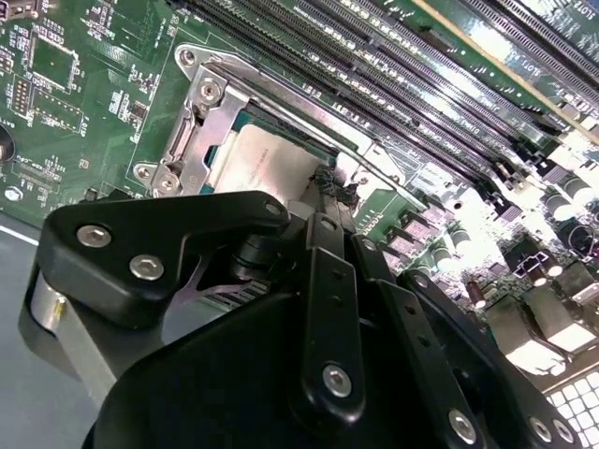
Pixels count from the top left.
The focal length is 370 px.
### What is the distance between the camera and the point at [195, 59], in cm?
13.5 cm or so.

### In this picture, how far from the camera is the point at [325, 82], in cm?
It's 13.5 cm away.

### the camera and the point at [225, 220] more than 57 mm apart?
Yep.

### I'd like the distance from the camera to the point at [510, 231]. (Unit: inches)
6.6 in or so.

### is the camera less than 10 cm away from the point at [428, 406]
Yep.

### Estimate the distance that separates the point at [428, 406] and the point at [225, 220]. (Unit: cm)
Somewhere around 6.1 cm.

